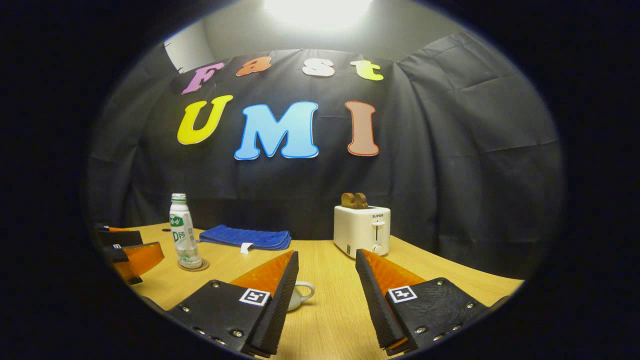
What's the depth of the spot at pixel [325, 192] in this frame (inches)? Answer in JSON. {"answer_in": 24.7}
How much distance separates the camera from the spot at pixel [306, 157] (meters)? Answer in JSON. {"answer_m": 0.610}
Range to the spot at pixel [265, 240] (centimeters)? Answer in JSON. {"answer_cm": 49.3}
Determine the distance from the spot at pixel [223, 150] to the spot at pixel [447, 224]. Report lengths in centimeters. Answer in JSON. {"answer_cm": 94.1}
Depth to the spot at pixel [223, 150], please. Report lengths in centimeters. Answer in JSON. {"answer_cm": 56.2}
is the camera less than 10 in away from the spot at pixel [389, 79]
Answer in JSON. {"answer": false}
